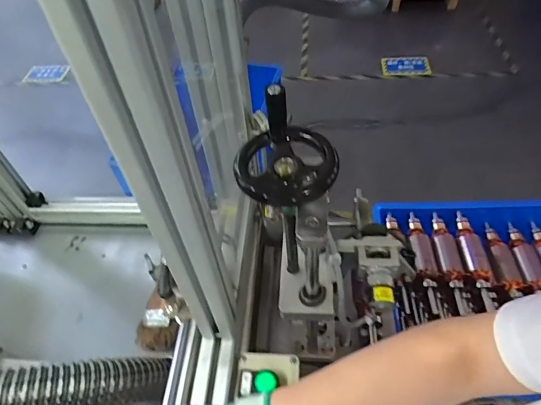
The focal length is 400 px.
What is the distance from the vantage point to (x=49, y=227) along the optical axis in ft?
2.57

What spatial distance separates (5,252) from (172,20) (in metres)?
0.56

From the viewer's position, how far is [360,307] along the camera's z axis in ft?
1.86

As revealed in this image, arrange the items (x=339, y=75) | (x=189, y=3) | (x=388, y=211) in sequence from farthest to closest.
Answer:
(x=339, y=75), (x=388, y=211), (x=189, y=3)

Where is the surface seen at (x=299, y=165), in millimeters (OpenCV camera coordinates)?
(27, -34, 373)

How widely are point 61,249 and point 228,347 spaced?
0.43m

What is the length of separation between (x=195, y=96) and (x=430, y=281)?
1.688 feet

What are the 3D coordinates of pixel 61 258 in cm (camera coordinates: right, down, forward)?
(-37.3, 10.0, 72.2)

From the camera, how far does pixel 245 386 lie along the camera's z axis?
44.1cm

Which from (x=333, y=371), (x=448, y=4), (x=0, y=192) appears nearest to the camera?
(x=333, y=371)

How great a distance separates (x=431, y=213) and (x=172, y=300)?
1.922ft

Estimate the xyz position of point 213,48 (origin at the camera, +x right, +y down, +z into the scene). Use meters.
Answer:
(-0.068, -0.185, 0.485)

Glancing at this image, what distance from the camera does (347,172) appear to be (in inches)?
85.47

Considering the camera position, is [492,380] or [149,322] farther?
[149,322]

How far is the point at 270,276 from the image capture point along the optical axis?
0.67 meters

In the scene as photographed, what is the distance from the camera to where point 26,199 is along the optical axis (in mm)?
742

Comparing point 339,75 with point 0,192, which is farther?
point 339,75

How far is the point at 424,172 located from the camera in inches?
80.90

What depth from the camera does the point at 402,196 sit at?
6.987ft

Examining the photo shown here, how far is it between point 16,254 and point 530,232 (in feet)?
3.26

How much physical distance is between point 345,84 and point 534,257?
1.93 m

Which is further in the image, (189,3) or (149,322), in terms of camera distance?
(149,322)

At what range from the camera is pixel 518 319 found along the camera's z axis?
327 millimetres
